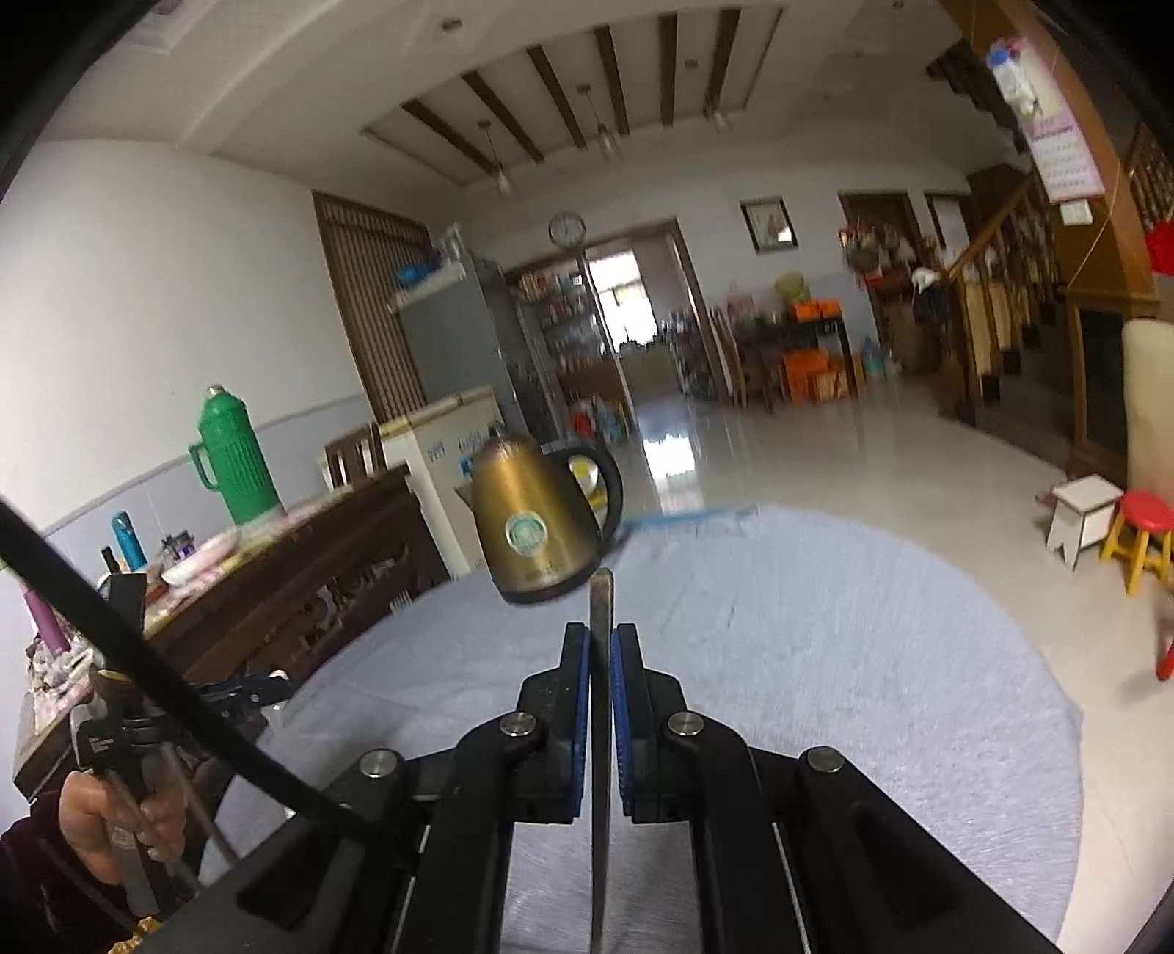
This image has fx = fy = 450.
### If a line-scan sensor read this frame column by column starting from the right edge, which would it capture first, the brass electric kettle or the green jug?
A. the brass electric kettle B. the green jug
A

### Suppose the image were accidentally flipped horizontally. Would the brass electric kettle then show up to the left or right of the green jug?
A. right B. left
B

